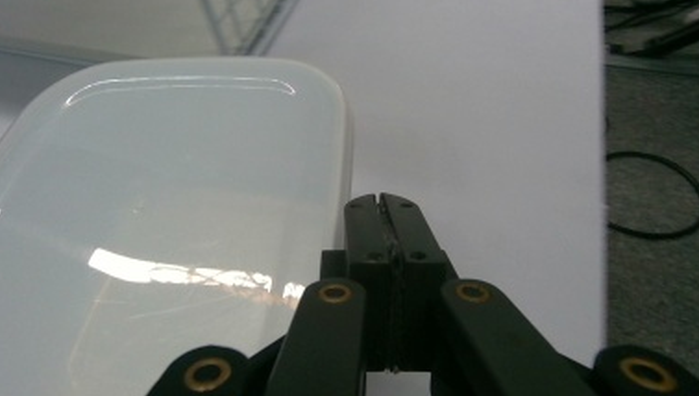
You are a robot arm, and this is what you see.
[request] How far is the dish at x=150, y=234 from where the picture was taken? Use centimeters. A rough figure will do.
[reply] 18
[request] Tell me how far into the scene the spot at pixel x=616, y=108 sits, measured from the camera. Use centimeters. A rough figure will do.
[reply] 103
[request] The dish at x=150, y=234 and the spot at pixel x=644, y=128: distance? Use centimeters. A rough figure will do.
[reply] 116
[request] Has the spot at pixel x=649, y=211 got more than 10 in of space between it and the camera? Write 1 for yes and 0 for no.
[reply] 1
